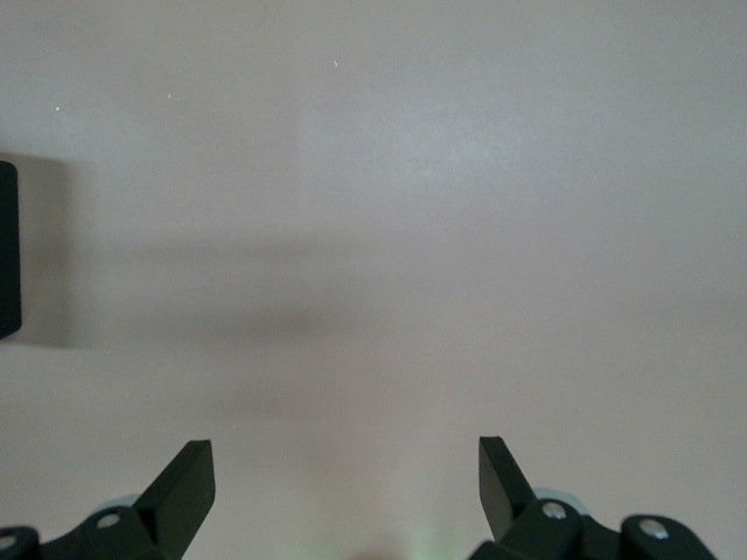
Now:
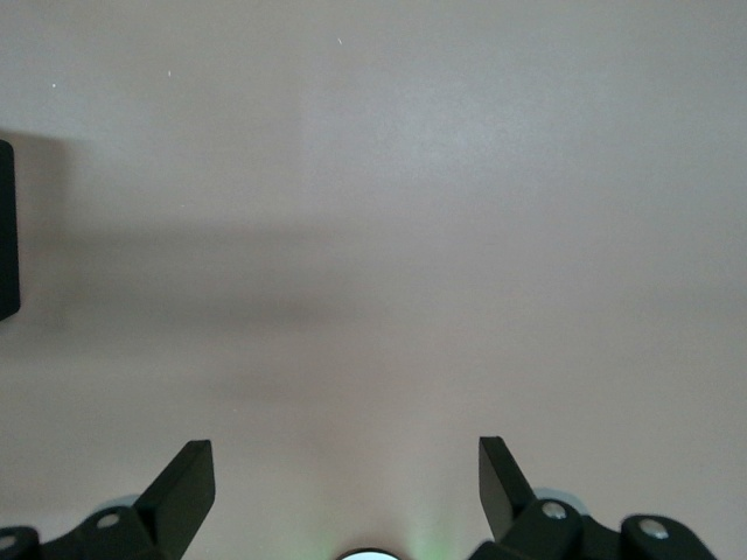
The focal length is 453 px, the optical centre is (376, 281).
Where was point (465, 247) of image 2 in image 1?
[460, 262]
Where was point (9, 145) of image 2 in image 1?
[13, 166]
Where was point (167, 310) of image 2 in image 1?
[167, 327]
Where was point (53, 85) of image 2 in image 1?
[56, 108]
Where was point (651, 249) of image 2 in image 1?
[645, 261]
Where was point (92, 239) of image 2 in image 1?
[93, 257]
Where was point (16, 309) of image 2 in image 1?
[18, 327]
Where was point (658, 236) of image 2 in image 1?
[651, 249]
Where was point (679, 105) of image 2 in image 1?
[668, 121]
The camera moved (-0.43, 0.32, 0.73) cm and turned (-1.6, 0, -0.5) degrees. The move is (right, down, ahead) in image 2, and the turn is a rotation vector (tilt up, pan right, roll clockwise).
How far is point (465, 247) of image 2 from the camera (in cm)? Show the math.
In image 1: (460, 262)
Lens distortion: small
With the camera's turn undone = (460, 262) rotated by (1.6, 0, 0.5) degrees = (460, 250)
Disparity in x = 460 - 465 = -5 px, too small to triangulate
Depth by eye: about 59.4 cm
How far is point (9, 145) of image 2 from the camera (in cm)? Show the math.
In image 1: (13, 166)
Lens distortion: small
With the camera's turn undone = (13, 166) rotated by (1.6, 0, 0.5) degrees = (11, 149)
Disparity in y = 149 - 145 = 4 px, too small to triangulate
Depth by eye: about 54.4 cm
